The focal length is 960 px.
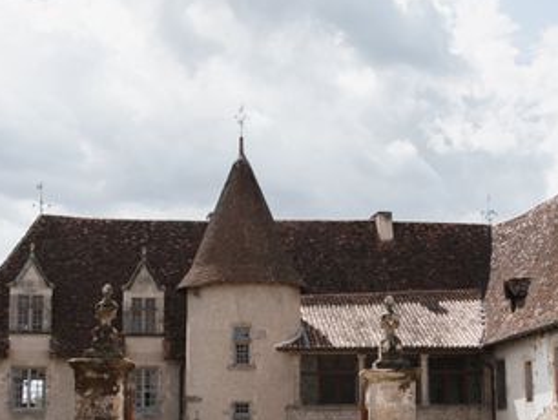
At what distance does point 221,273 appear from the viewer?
25.6 meters

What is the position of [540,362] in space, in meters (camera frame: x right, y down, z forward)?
(5.89, 3.43, 21.37)

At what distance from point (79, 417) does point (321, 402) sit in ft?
51.1

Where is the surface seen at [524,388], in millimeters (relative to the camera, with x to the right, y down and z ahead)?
(5788, 4195, 22364)

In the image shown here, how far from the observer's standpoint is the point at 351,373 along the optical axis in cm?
2555

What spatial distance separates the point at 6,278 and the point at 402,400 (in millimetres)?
19362

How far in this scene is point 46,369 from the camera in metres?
26.4

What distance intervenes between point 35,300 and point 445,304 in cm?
1161

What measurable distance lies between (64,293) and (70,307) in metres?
0.54

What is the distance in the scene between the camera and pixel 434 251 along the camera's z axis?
29369 mm

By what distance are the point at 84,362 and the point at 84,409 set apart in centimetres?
52

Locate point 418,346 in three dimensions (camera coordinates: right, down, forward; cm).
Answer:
(365, 356, 2491)

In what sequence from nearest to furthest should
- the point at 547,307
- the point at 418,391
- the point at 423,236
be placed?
the point at 547,307
the point at 418,391
the point at 423,236

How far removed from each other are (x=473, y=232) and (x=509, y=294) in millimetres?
6184

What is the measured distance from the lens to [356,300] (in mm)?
27176

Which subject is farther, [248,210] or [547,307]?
[248,210]

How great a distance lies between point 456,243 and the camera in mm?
29696

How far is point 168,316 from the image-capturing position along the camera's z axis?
27587mm

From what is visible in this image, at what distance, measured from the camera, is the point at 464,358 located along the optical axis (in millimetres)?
25746

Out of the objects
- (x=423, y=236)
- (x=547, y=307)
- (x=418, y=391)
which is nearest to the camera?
(x=547, y=307)

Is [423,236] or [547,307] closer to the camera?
[547,307]

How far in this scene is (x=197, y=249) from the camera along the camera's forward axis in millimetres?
28652
